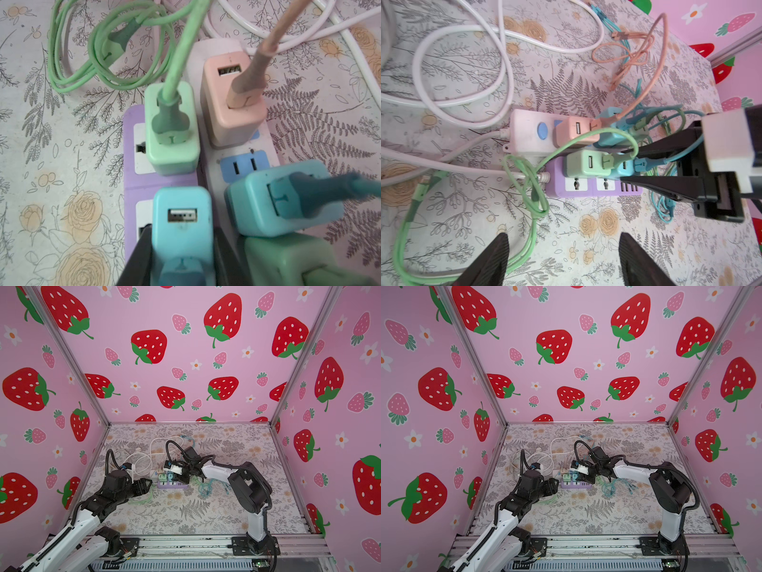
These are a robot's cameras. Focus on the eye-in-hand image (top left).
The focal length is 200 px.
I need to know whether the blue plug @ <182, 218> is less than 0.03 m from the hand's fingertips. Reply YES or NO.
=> YES.
